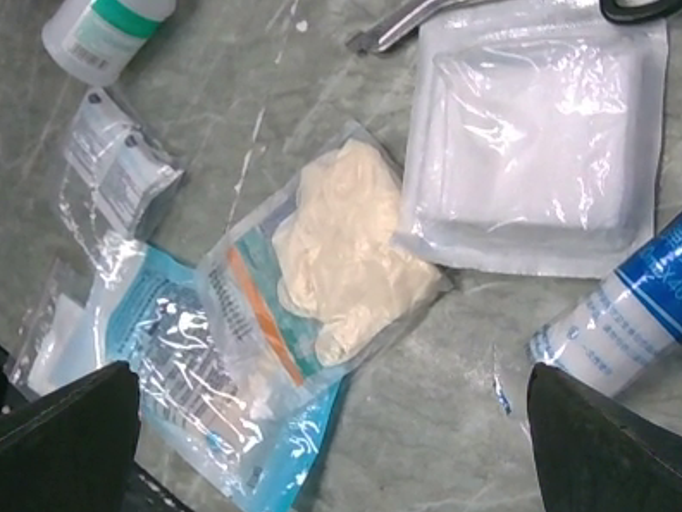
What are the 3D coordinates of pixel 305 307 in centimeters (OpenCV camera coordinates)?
(-1.6, 2.4, 31.3)

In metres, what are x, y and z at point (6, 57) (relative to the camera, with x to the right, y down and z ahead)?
(-0.237, -0.140, 0.489)

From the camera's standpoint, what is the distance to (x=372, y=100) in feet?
1.010

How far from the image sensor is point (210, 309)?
342 millimetres

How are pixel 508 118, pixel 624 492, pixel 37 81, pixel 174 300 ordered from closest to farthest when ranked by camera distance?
1. pixel 624 492
2. pixel 508 118
3. pixel 174 300
4. pixel 37 81

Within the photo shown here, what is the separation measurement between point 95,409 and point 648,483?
0.092 metres

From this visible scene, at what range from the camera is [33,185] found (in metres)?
0.461

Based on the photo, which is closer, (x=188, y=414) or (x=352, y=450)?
(x=352, y=450)

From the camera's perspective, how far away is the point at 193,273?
0.359m

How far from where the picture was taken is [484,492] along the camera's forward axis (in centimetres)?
26.4

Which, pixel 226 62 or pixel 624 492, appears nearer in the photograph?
pixel 624 492

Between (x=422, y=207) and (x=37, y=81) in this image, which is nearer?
(x=422, y=207)

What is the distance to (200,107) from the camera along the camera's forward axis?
0.372m

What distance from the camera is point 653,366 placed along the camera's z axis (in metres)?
0.231

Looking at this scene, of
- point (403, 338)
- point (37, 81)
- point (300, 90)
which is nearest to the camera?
point (403, 338)

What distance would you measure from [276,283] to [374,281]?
5.7cm

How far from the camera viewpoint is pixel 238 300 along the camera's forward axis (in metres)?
0.334

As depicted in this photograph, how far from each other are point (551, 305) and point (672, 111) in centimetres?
8.0

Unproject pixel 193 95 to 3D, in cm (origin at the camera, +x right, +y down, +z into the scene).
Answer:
(-8.0, -8.7, 37.5)

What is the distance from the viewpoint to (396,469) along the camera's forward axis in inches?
11.31

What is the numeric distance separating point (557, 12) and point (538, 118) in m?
0.048

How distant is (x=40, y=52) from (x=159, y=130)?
0.140 m

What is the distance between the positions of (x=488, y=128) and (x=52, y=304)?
1.022ft
